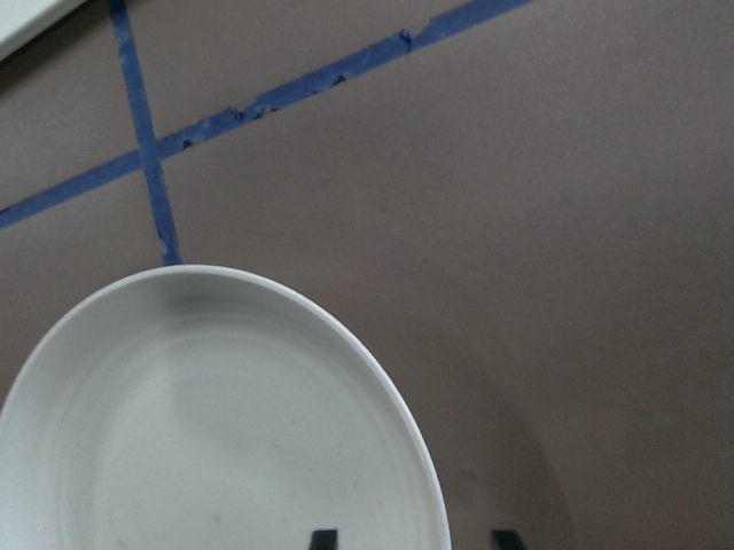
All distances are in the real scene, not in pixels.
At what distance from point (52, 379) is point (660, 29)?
0.277 metres

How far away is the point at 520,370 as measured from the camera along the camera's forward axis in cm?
19.2

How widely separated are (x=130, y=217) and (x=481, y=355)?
0.171 metres

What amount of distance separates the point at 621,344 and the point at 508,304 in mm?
40

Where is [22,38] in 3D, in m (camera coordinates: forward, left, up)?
(0.266, 0.174, 0.119)

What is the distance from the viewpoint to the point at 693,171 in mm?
179

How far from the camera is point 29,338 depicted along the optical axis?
26.2cm

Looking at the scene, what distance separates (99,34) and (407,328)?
21.0cm

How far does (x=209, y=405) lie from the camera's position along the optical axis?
8.85 inches

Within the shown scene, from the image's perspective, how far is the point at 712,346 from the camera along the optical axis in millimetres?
174

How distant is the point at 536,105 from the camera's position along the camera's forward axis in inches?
7.71

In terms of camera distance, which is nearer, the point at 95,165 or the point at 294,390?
the point at 294,390

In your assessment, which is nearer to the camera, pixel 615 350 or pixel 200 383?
pixel 615 350

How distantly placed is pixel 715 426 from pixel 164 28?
277 mm

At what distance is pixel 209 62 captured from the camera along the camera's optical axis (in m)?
0.240

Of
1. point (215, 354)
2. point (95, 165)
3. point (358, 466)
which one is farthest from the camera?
point (95, 165)

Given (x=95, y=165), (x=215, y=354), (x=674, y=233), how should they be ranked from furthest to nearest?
(x=95, y=165) > (x=215, y=354) > (x=674, y=233)

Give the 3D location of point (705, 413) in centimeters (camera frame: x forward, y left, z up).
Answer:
(17.3, -11.1, -4.6)

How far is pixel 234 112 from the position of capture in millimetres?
234

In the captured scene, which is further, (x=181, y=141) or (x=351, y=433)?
(x=181, y=141)

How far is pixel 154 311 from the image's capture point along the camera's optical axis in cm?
22.4

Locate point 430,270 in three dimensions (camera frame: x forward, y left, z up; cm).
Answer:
(20.4, -2.4, 0.1)

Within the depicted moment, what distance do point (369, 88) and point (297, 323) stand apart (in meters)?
0.099
